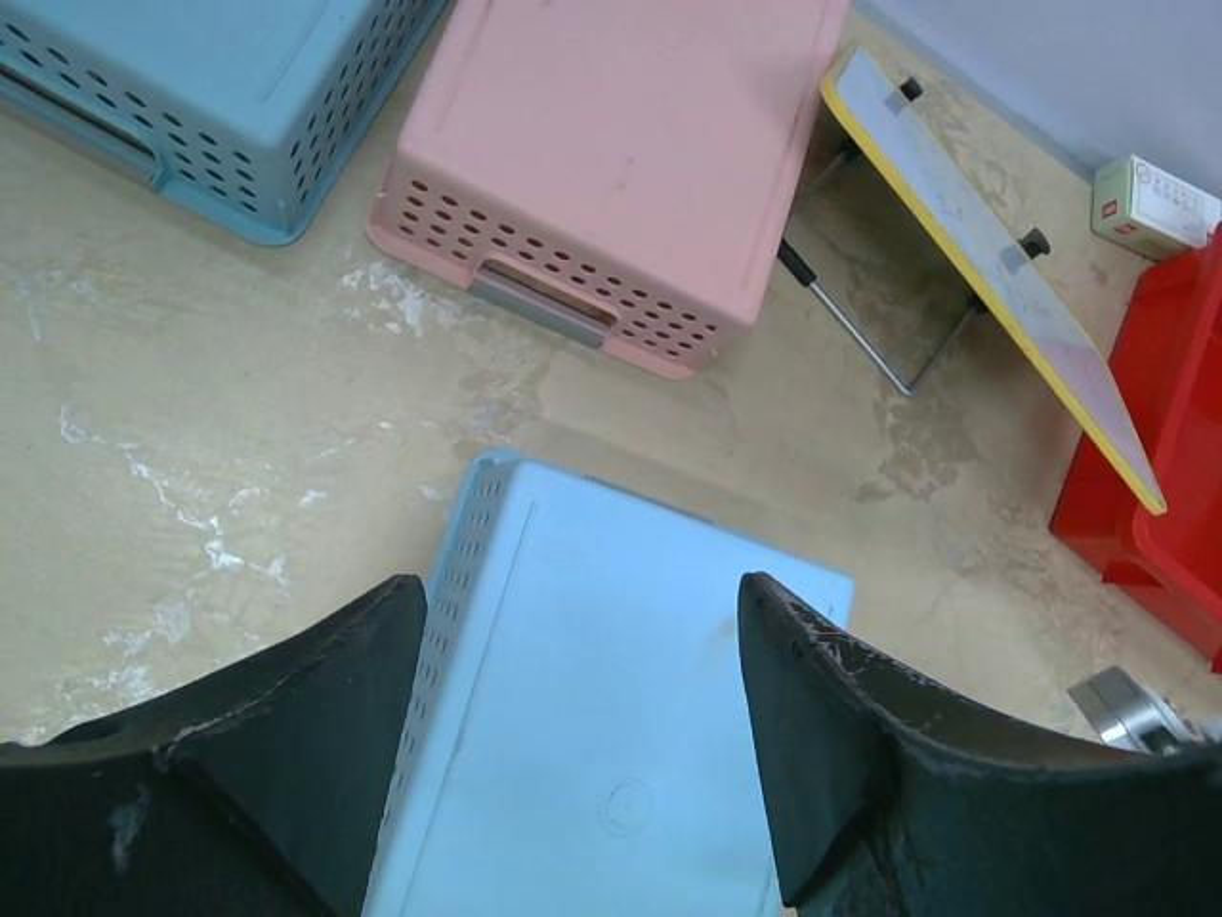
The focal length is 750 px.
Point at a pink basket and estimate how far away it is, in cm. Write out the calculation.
Pixel: (596, 163)
Endpoints: (420, 90), (789, 198)
Apparent span = √((789 - 420)² + (198 - 90)²) = 384 px
Physical span ≈ 19.1 cm
Depth = focal length × physical span / apparent span = 750 × 19.1 / 384 = 37.3 cm
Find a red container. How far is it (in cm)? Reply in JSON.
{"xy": [1165, 558], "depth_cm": 48.6}
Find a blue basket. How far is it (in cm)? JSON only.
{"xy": [235, 104], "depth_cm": 29.6}
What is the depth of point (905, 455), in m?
0.513
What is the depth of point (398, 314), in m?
0.396
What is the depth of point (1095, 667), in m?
0.563
